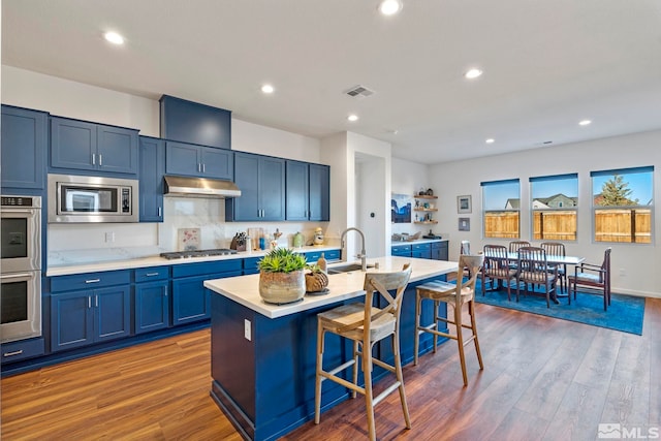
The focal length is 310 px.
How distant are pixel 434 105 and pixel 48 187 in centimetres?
428

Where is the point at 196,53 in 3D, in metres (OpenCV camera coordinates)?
(-1.18, -1.47, 2.77)

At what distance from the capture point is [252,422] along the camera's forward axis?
1938 mm

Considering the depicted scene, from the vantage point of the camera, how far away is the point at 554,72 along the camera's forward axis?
3102 millimetres

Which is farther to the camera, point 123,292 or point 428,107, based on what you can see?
point 428,107

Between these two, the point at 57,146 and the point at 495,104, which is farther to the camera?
the point at 495,104

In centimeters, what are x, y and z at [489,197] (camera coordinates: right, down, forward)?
(364, -52, 721)

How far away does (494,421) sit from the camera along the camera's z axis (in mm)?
2119

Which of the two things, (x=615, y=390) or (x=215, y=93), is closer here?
(x=615, y=390)

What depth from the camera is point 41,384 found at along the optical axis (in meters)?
2.59

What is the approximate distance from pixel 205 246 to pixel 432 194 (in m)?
5.82

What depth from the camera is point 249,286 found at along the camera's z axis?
7.54 feet

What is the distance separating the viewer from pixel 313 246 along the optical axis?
5293 mm

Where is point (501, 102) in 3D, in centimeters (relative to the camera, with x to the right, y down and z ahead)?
(212, -146, 390)

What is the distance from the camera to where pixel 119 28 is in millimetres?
2418

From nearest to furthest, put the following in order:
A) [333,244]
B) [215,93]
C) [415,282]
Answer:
[415,282], [215,93], [333,244]

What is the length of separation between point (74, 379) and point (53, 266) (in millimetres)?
1181

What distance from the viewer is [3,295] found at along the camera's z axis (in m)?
2.61

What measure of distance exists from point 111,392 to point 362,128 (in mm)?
4424

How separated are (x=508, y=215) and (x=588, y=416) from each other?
539cm

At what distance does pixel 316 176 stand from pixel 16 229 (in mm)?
3704

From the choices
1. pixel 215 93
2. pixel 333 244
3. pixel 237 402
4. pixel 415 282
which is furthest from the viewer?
pixel 333 244

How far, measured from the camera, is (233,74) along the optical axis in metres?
3.18
